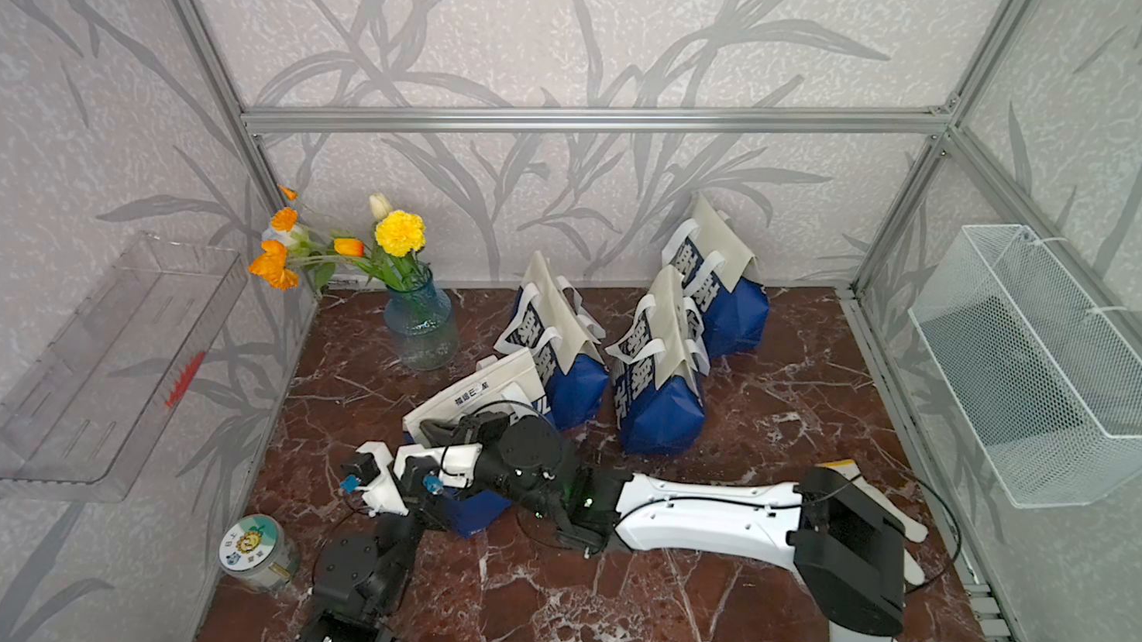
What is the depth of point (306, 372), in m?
1.093
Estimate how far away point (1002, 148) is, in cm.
88.4
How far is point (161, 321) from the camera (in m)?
0.750
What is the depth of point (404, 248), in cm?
85.7
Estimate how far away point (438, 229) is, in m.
1.163
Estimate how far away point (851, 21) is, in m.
0.865
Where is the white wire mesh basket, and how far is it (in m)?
(1006, 377), 1.071 m
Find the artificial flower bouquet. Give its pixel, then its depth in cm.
(287, 246), 92.3 cm
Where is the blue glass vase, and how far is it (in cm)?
(421, 328), 101.0 cm
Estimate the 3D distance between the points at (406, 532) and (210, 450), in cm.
45.6
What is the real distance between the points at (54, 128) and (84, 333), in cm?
23.3
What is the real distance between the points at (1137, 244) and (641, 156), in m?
0.691
